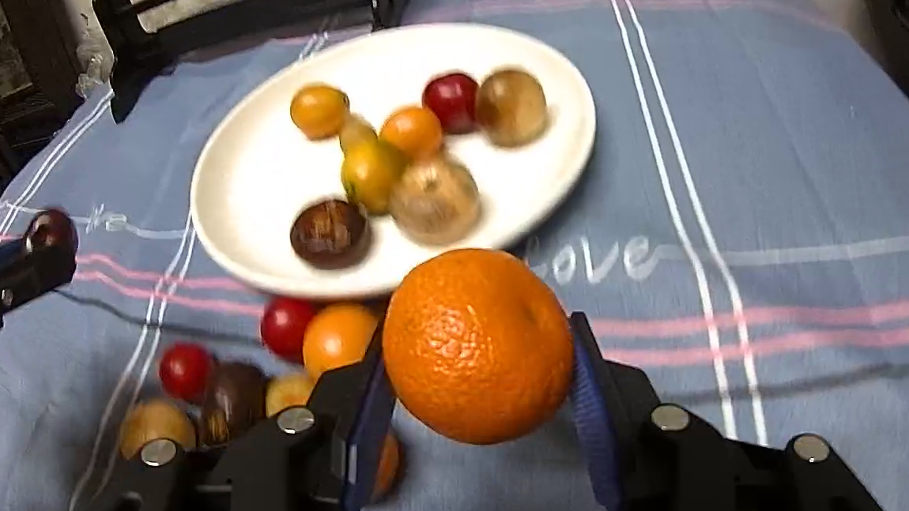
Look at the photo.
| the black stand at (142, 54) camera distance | 466 mm |
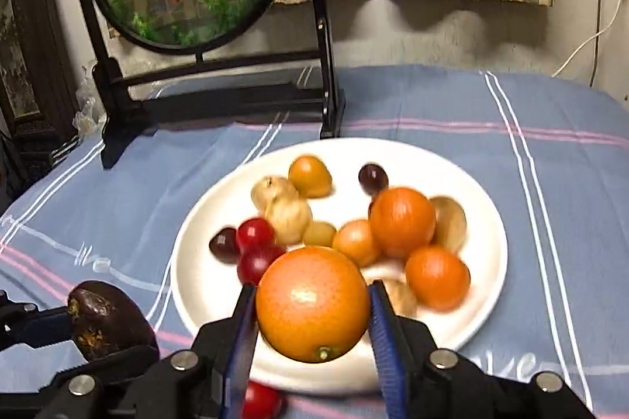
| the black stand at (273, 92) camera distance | 446 mm |
